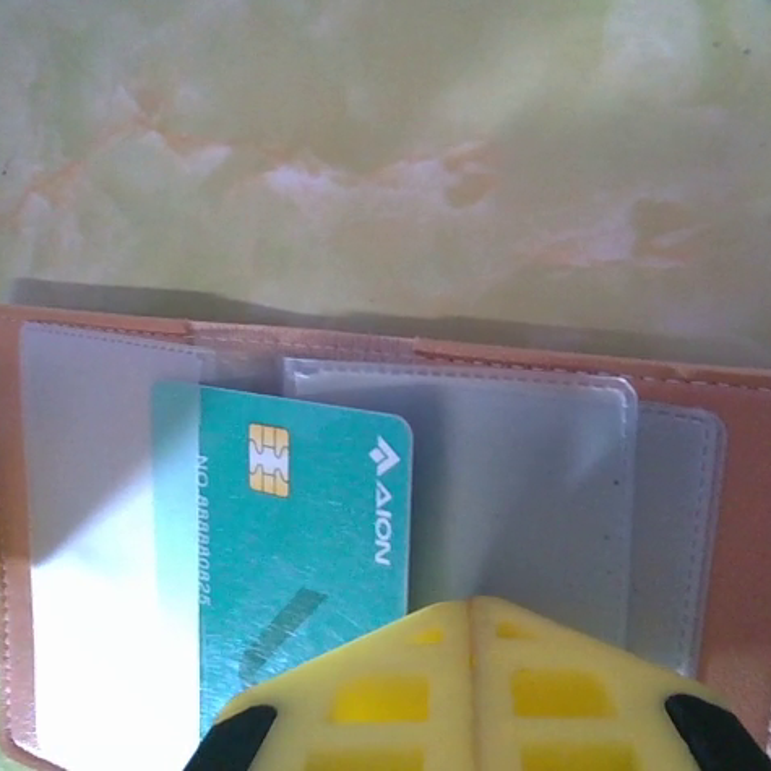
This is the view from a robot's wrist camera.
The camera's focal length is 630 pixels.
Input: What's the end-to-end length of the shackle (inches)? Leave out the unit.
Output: No shackle in view.
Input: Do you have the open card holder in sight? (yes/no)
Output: Yes.
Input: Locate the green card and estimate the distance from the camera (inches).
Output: [299, 552], 4.3in
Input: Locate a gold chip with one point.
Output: [270, 463]
